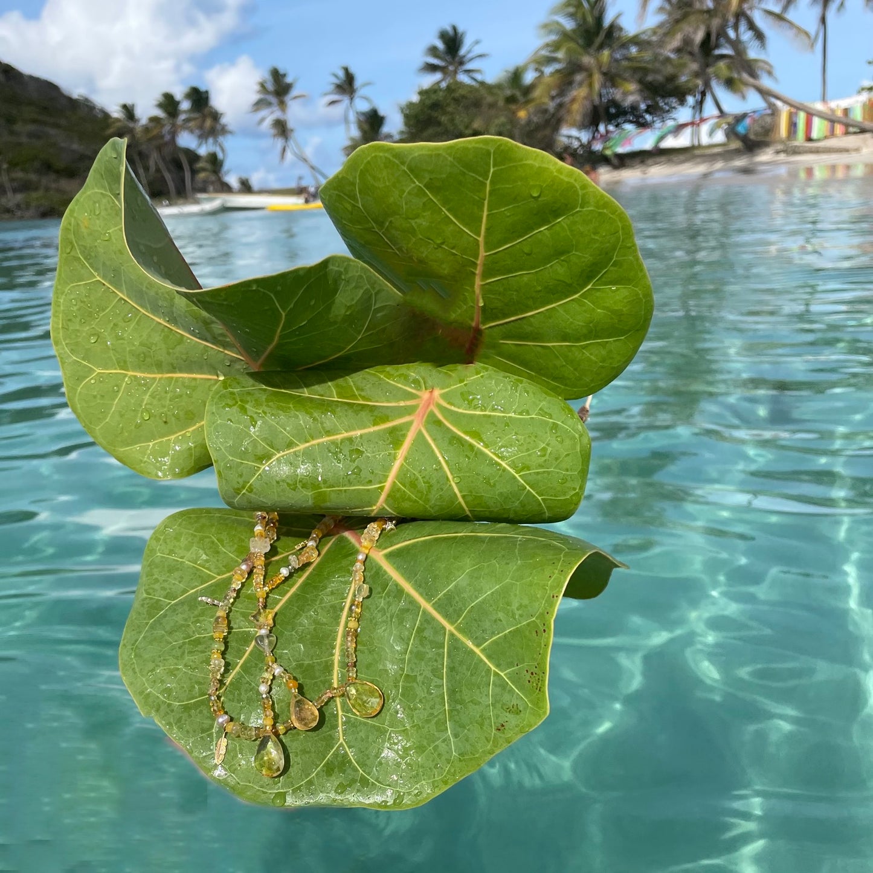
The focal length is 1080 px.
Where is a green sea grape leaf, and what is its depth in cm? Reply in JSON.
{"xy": [406, 649], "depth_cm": 42.2}
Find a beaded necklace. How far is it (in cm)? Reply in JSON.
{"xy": [266, 643], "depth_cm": 42.3}
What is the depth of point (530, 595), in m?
0.418
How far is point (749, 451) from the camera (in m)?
0.508
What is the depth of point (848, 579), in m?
0.468
